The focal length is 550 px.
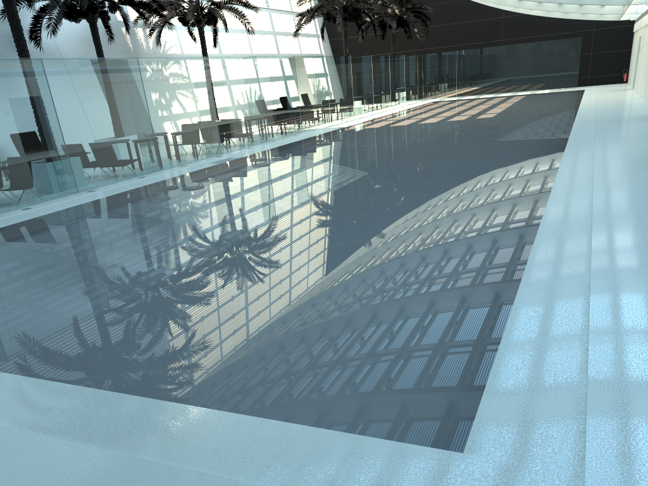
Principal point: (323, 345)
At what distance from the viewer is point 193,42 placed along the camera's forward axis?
25.2 metres

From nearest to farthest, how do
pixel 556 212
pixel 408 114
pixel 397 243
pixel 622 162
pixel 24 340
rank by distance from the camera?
pixel 24 340
pixel 397 243
pixel 556 212
pixel 622 162
pixel 408 114

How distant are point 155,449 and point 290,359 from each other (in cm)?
123

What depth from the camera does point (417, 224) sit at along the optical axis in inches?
279

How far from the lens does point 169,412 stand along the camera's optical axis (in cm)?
344

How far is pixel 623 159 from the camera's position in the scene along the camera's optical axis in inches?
386

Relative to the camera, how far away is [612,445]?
106 inches

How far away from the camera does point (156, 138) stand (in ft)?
46.4

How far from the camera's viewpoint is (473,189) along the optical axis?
8.81 m

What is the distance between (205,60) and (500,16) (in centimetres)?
2571

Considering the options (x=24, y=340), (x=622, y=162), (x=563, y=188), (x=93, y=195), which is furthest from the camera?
(x=93, y=195)

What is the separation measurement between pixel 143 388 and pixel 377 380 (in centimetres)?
159

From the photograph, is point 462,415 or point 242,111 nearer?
point 462,415

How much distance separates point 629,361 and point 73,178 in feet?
38.9

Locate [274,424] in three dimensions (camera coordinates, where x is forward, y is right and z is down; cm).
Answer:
(321, -29, 46)

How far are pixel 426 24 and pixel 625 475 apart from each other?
3650cm

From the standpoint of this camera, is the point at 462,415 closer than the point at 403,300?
Yes

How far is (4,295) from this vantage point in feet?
19.6

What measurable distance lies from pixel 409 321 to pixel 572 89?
3409 cm

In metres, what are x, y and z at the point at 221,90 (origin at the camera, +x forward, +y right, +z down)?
(16.44, -3.04, -7.59)

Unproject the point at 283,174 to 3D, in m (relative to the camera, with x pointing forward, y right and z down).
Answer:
(12.09, -0.88, -3.74)

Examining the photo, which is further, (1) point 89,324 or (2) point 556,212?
(2) point 556,212

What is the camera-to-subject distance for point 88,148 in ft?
40.2
